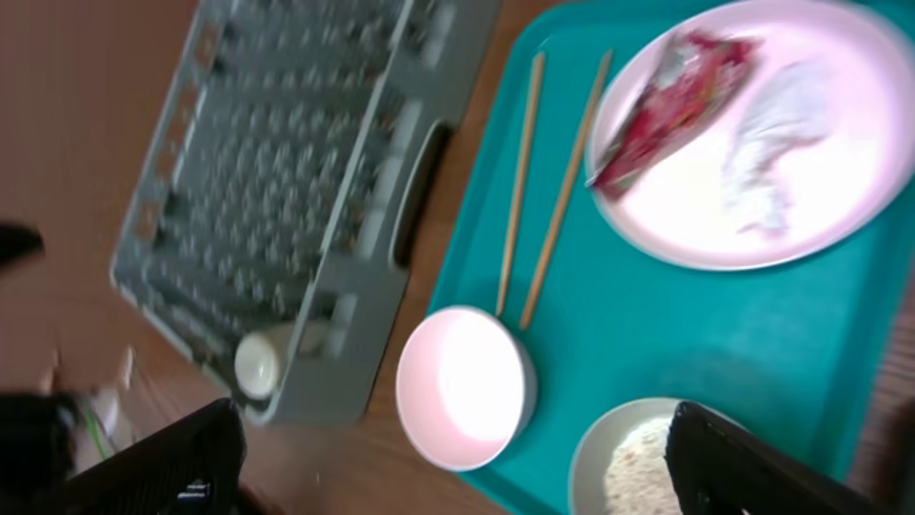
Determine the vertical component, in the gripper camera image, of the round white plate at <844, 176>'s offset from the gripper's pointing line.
2 mm up.

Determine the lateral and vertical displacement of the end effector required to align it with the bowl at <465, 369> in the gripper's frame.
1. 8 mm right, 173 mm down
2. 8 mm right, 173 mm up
1.

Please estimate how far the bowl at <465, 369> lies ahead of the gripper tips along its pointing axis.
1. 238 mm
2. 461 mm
1.

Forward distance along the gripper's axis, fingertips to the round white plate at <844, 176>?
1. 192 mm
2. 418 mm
1.

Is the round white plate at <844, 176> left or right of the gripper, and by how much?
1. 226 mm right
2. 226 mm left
1.

